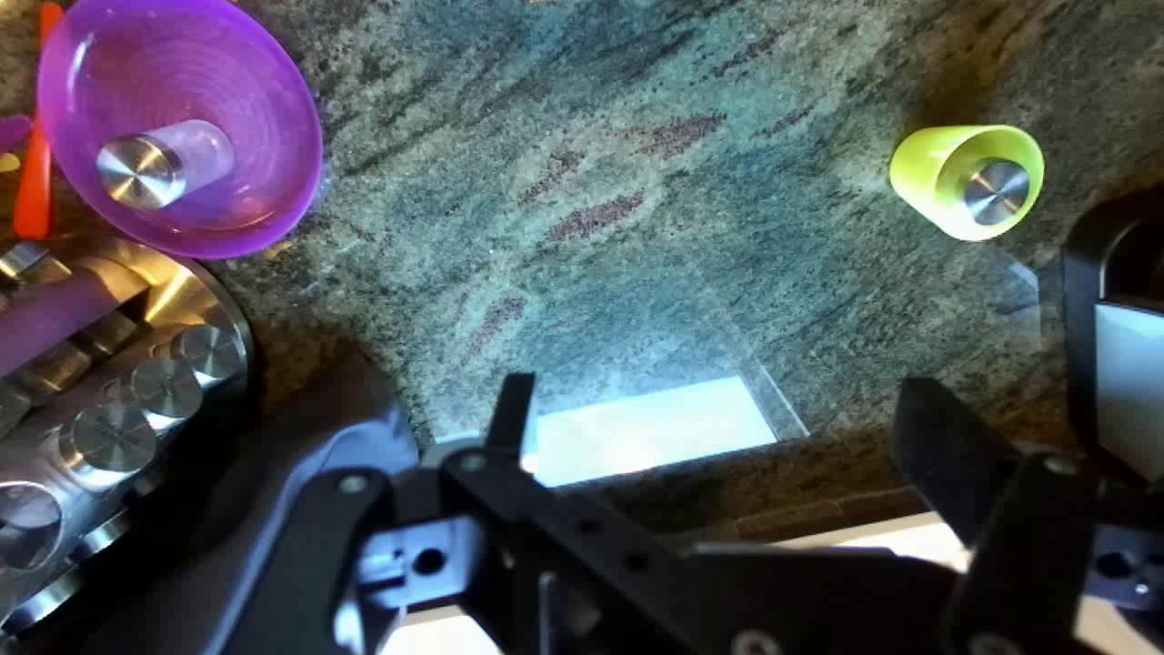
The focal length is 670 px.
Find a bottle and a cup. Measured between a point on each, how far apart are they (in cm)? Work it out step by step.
Bottle: pixel (998, 192), depth ~ 43.8 cm
Cup: pixel (925, 172), depth ~ 47.0 cm
Difference in the image plane ~ 3.8 cm
Depth difference = 47.0 - 43.8 = 3.2 cm
Straight-line distance = sqrt(difference in the image plane**2 + depth difference**2) = sqrt(3.8**2 + 3.2**2) = 5.0 cm
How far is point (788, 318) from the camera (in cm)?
57.1
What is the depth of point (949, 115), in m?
0.511
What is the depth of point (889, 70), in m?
0.495
